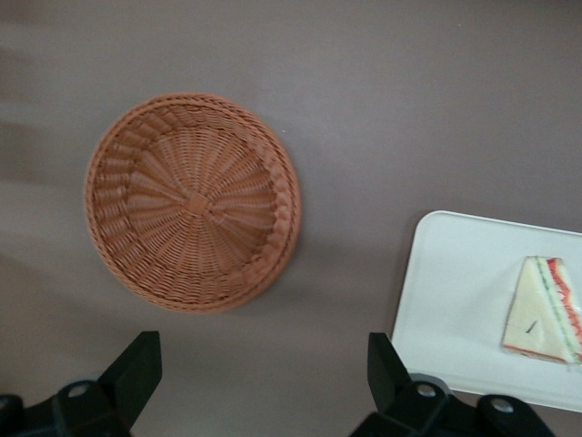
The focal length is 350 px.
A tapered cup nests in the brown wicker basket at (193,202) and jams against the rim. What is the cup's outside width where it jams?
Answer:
27 cm
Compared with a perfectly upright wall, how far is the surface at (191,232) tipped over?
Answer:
89 degrees
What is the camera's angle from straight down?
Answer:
8 degrees
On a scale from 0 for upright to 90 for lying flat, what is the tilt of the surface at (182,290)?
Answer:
35 degrees
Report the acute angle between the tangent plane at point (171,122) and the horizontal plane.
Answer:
57 degrees
